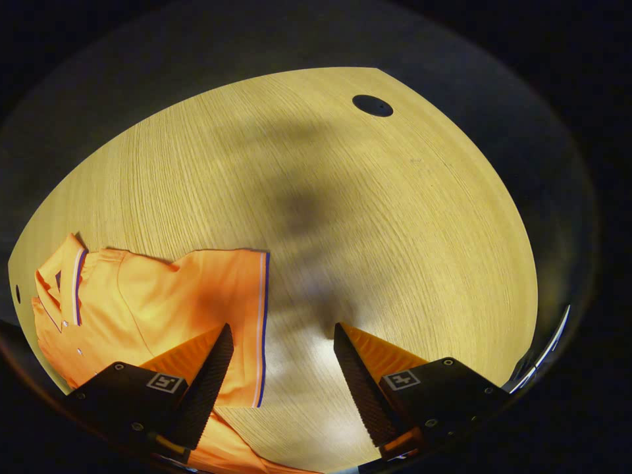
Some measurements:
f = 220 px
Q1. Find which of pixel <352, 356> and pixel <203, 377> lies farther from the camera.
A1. pixel <352, 356>

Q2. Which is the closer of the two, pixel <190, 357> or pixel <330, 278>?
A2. pixel <190, 357>

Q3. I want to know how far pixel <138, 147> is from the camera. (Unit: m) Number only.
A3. 0.174

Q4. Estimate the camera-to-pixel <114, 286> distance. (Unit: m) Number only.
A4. 0.133

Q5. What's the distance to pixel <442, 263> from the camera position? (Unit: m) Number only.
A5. 0.177

